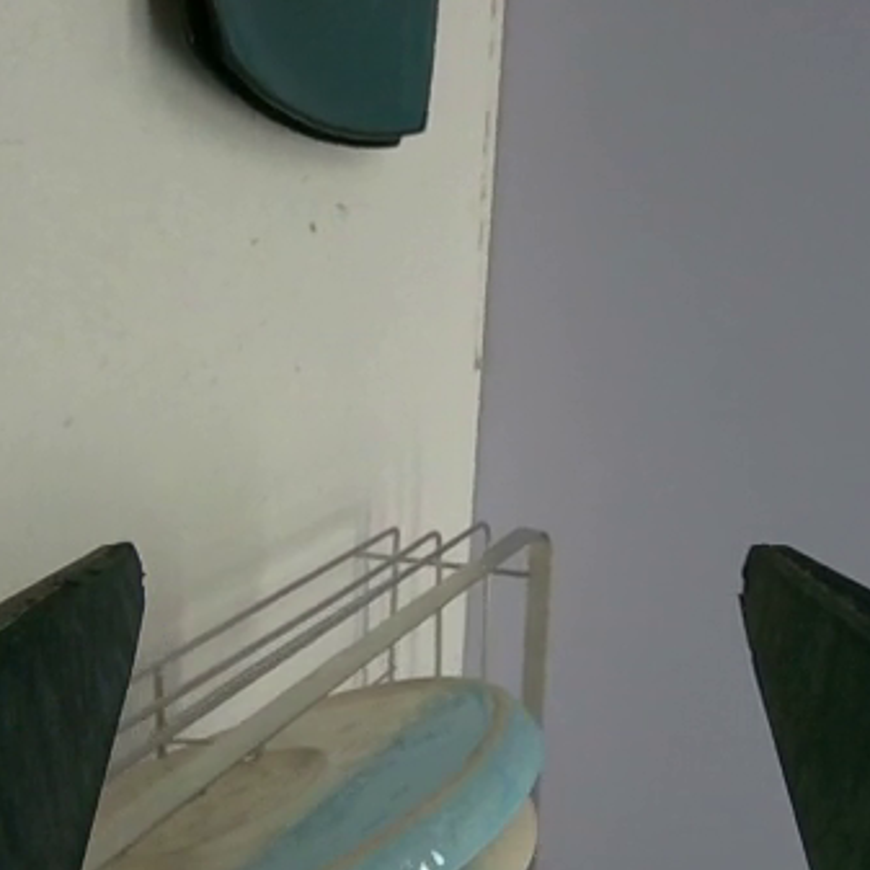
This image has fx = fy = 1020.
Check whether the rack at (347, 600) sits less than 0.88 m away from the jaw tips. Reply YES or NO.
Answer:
YES
